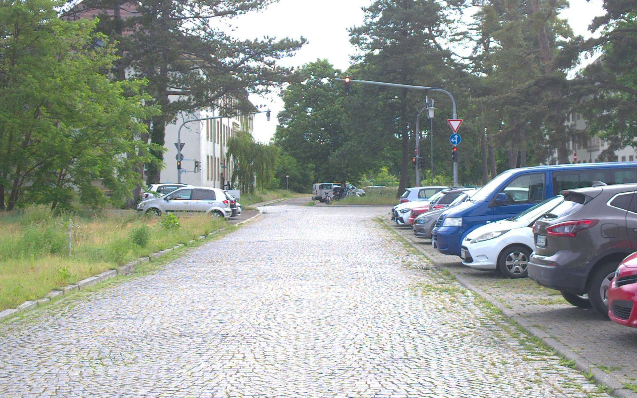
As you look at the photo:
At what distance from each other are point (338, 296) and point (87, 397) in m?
7.58

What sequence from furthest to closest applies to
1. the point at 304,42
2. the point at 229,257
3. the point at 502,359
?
the point at 304,42 → the point at 229,257 → the point at 502,359

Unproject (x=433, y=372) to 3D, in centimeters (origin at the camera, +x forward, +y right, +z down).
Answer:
(948, 98, 147)

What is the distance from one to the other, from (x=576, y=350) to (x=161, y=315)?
5.18 meters

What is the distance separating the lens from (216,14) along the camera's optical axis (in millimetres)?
68157

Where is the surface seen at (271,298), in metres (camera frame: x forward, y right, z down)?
(15.50, -0.61, 1.40)

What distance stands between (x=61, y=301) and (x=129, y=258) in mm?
6115

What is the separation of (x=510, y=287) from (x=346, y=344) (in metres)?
7.63

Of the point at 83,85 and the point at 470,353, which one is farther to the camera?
the point at 83,85

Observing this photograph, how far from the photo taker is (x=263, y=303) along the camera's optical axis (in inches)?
582

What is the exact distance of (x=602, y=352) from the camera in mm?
10979

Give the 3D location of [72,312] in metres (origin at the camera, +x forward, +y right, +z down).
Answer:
(14.73, -3.16, 1.52)

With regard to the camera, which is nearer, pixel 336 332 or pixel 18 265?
pixel 336 332

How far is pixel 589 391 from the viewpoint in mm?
8997

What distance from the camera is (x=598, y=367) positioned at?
9879 millimetres

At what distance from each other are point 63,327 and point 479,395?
5864 mm

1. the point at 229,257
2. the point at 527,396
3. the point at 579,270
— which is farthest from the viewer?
the point at 229,257

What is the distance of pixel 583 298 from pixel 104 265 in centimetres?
969

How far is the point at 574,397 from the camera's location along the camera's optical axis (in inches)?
341

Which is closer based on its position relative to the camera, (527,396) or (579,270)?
(527,396)

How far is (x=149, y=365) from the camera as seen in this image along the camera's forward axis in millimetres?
9985

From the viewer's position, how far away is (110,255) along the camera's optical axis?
2246 cm

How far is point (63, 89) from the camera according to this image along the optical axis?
42.5 metres
